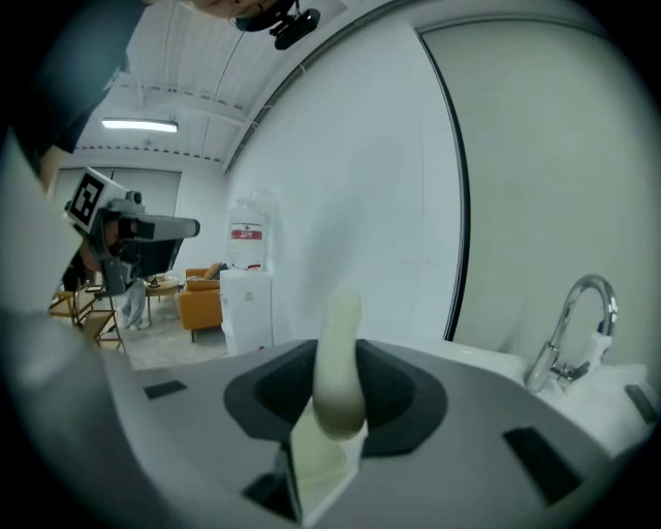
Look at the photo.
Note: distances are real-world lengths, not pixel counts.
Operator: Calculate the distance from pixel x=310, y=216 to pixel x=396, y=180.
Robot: 41.5 centimeters
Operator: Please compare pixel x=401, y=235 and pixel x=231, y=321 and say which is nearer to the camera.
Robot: Pixel x=401, y=235
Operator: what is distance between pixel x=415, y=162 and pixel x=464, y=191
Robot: 17.0 centimeters
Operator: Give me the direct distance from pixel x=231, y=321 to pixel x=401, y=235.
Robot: 102.6 centimeters
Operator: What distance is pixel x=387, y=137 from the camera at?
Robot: 43.6 centimeters
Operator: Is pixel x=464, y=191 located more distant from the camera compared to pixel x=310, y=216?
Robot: No
